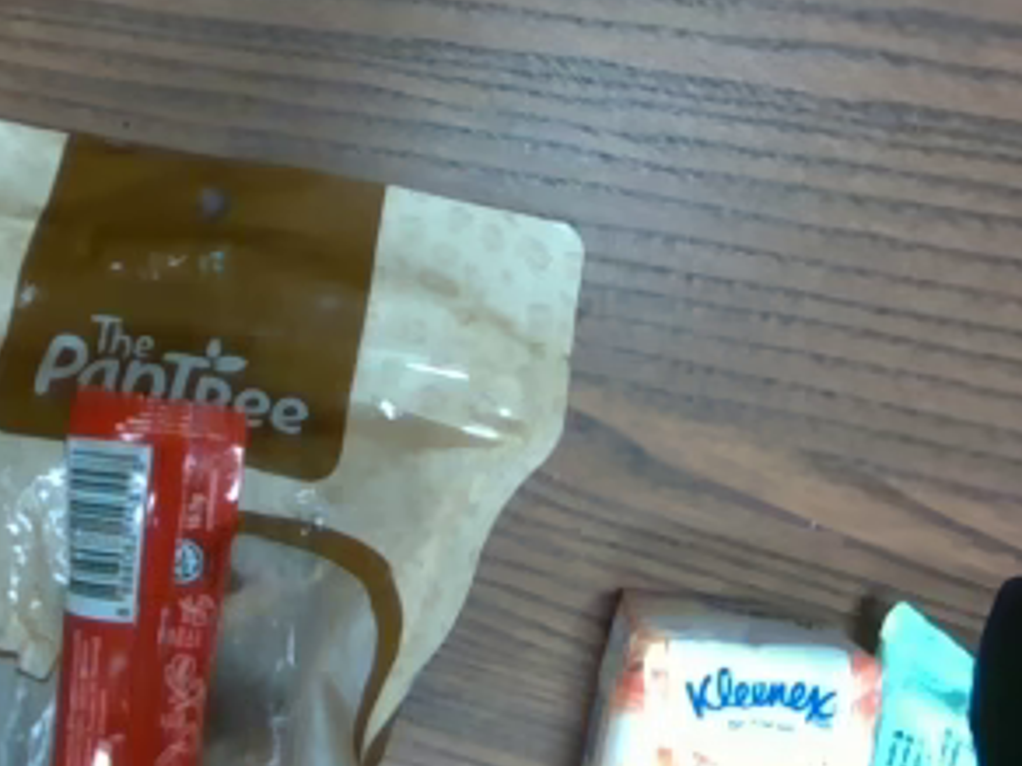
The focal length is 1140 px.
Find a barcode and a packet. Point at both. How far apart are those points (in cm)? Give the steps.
Barcode: pixel (103, 463), depth ≈ 21.2 cm
Packet: pixel (733, 722), depth ≈ 22.3 cm
Difference in the image plane ≈ 13.3 cm
Depth difference = 22.3 − 21.2 = 1.1 cm
Straight-line distance = √(difference in the image plane² + depth difference²) = √(13.3² + 1.1²) = 13.3 cm
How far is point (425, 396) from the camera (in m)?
0.23
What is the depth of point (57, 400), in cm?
21.8
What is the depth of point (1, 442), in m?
0.22
